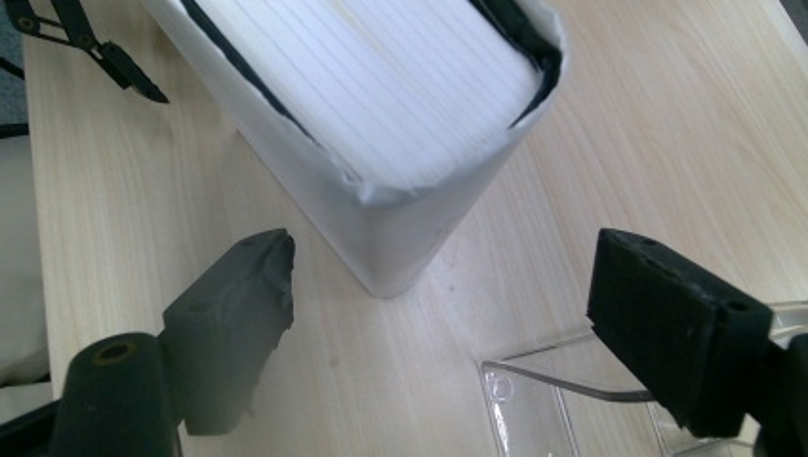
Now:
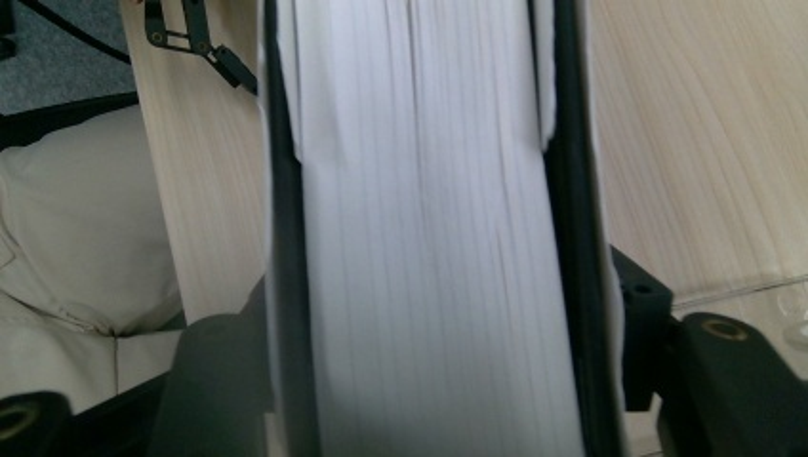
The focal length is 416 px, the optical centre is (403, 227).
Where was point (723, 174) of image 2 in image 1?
[610, 217]
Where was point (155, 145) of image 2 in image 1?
[40, 170]
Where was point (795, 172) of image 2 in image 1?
[670, 217]
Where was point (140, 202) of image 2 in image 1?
[23, 233]
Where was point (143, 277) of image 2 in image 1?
[19, 317]
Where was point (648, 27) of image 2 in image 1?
hidden
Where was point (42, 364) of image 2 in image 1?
out of view
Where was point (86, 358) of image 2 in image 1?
out of view
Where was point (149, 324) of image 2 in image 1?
[22, 374]
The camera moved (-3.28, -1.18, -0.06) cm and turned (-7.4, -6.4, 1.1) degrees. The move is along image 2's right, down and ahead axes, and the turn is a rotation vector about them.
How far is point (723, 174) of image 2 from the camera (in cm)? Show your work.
Match in image 1: (610, 217)
Lens distortion: small
Corrected for the turn = (610, 217) rotated by (7.4, 6.4, -1.1) degrees = (674, 155)
Parallax in x = 674 - 723 = -49 px
Pixels from centre = 674 - 403 = 271 px
Depth = (focal length * move right - pixels from centre * move ahead) / parallax = (416 * (-3.28) - 271 * (-0.06)) / (-49) = (-1364.48 - (-16.26)) / (-49) = -1348.22 / (-49) = 27.5 cm
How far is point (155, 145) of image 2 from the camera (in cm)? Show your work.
Match in image 1: (40, 170)
Lens distortion: small
Corrected for the turn = (40, 170) rotated by (7.4, 6.4, -1.1) degrees = (106, 127)
Parallax in x = 106 - 155 = -49 px
Pixels from centre = 106 - 403 = -297 px
Depth = (focal length * move right - pixels from centre * move ahead) / parallax = (416 * (-3.28) - (-297) * (-0.06)) / (-49) = (-1364.48 - 17.82) / (-49) = -1382.3 / (-49) = 28.2 cm
